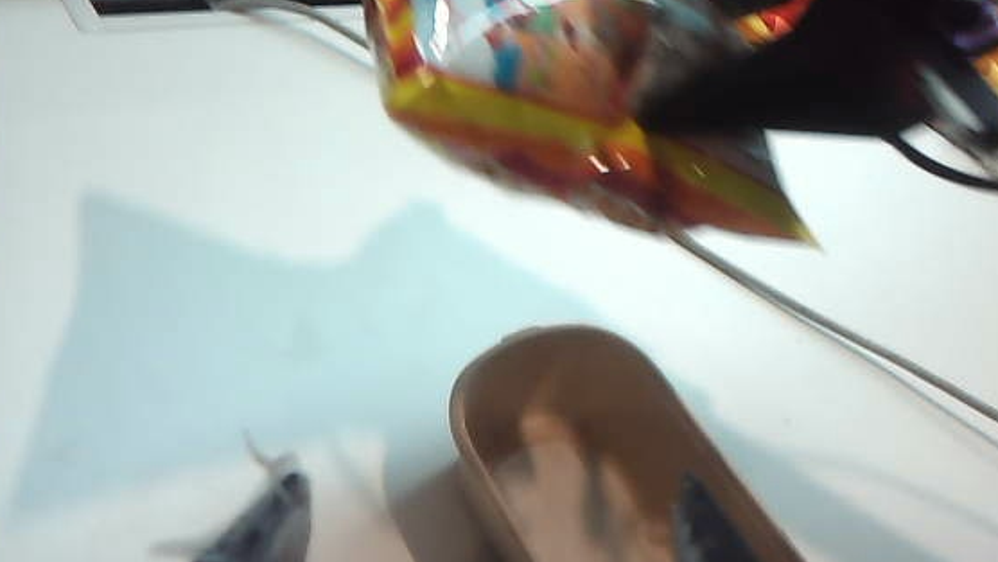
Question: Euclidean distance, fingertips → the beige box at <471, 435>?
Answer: I'd put it at 0.264 metres.

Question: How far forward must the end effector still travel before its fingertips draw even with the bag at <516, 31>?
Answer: 0.144 metres in the pointing direction.

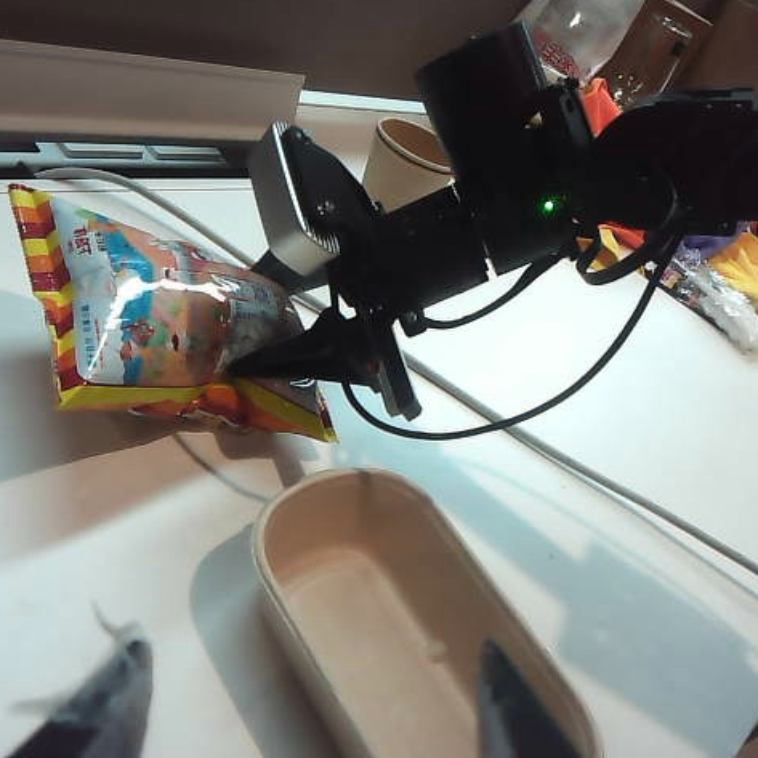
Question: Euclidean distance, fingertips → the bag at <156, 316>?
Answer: I'd put it at 0.260 metres.

